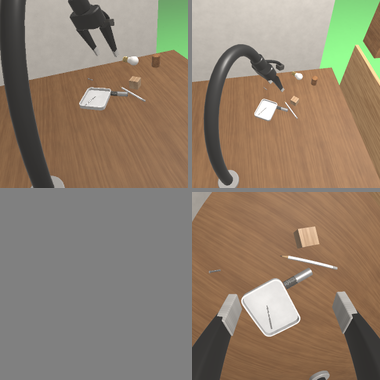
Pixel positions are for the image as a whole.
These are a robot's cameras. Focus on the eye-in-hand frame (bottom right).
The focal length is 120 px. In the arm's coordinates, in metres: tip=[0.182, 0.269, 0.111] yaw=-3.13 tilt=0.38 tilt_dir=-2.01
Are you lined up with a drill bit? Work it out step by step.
Drill bit: pixel (269, 318)
Where the gripper would land: (273, 274)
Offset right in the picture: about -0.016 m
Offset up in the picture: about -0.103 m
Picture right, in the arm's axes = (cos(yaw), sin(yaw)) = (cos(-3.13), sin(-3.13)) = (-1.000, -0.012)
Picture up, in the arm's axes = (-sin(yaw), cos(yaw)) = (0.012, -1.000)
Move = offset right * picture right + offset up * picture up = -0.016 * (-1.000, -0.012) + (-0.103) * (0.012, -1.000) = (0.015, 0.103) m
New position = tip + move = (0.182, 0.269) + (0.015, 0.103) = (0.197, 0.372) m
Length of the move = sqrt(0.015^2 + 0.103^2) = 0.104 m
Lined up (within 0.02 m)? 0.104 >= 0.02, so no
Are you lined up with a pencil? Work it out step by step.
Pencil: pixel (309, 262)
Where the gripper would land: (273, 274)
Offset right in the picture: about 0.079 m
Offset up in the picture: about 0.024 m
Picture right, in the arm's axes = (cos(yaw), sin(yaw)) = (cos(-3.13), sin(-3.13)) = (-1.000, -0.012)
Picture up, in the arm's axes = (-sin(yaw), cos(yaw)) = (0.012, -1.000)
Move = offset right * picture right + offset up * picture up = 0.079 * (-1.000, -0.012) + 0.024 * (0.012, -1.000) = (-0.079, -0.025) m
New position = tip + move = (0.182, 0.269) + (-0.079, -0.025) = (0.103, 0.244) m
Length of the move = sqrt((-0.079)^2 + (-0.025)^2) = 0.083 m
Lined up (within 0.02 m)? 0.083 >= 0.02, so no
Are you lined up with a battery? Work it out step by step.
Battery: pixel (298, 278)
Where the gripper would land: (273, 274)
Offset right in the picture: about 0.049 m
Offset up in the picture: about -0.009 m
Picture right, in the arm's axes = (cos(yaw), sin(yaw)) = (cos(-3.13), sin(-3.13)) = (-1.000, -0.012)
Picture up, in the arm's axes = (-sin(yaw), cos(yaw)) = (0.012, -1.000)
Move = offset right * picture right + offset up * picture up = 0.049 * (-1.000, -0.012) + (-0.009) * (0.012, -1.000) = (-0.049, 0.008) m
New position = tip + move = (0.182, 0.269) + (-0.049, 0.008) = (0.133, 0.277) m
Length of the move = sqrt((-0.049)^2 + 0.008^2) = 0.050 m
Lined up (within 0.02 m)? 0.050 >= 0.02, so no
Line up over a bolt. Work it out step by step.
Bolt: pixel (214, 271)
Where the gripper would land: (273, 274)
Offset right in the picture: about -0.131 m
Offset up in the picture: about 0.019 m
Picture right, in the arm's axes = (cos(yaw), sin(yaw)) = (cos(-3.13), sin(-3.13)) = (-1.000, -0.012)
Picture up, in the arm's axes = (-sin(yaw), cos(yaw)) = (0.012, -1.000)
Move = offset right * picture right + offset up * picture up = -0.131 * (-1.000, -0.012) + 0.019 * (0.012, -1.000) = (0.131, -0.017) m
New position = tip + move = (0.182, 0.269) + (0.131, -0.017) = (0.313, 0.252) m
Length of the move = sqrt(0.131^2 + (-0.017)^2) = 0.132 m
Lined up to begin with (within 0.02 m)? 0.132 >= 0.02, so no
